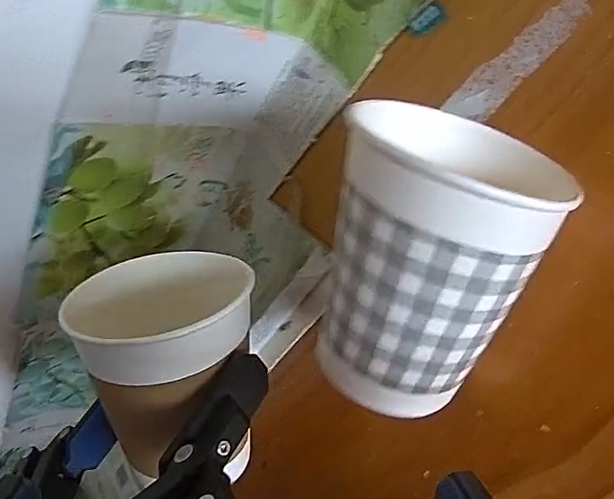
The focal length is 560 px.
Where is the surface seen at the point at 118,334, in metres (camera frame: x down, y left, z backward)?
(0.030, 0.067, -0.190)

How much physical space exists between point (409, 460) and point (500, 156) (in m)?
0.13

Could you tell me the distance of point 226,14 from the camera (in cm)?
22.2

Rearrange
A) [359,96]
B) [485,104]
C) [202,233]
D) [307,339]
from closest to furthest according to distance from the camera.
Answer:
[485,104] → [359,96] → [307,339] → [202,233]

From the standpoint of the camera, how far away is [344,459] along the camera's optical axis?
0.25m

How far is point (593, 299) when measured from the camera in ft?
0.53

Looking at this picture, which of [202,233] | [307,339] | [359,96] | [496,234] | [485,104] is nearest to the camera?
[496,234]

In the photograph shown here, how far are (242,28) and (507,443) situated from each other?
0.650ft

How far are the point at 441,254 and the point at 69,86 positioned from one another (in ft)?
0.54

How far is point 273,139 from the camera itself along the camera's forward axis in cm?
27.7

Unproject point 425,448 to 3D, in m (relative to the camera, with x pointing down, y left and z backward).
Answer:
(0.078, -0.049, -0.212)

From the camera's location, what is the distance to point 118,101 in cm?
22.9

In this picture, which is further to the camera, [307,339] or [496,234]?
[307,339]

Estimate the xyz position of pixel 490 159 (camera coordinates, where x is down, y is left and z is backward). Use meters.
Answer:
(-0.028, -0.057, -0.165)

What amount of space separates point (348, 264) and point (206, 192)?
0.17 m

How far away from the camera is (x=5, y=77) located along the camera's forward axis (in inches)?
7.50

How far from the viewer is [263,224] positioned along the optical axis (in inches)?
11.22

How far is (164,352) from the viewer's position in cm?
17.0

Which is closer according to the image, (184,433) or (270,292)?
(184,433)

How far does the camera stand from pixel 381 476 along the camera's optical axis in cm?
22.9

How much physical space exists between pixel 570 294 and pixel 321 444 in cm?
14.5

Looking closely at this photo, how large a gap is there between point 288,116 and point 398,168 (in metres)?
0.14

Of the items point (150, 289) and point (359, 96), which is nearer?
point (150, 289)
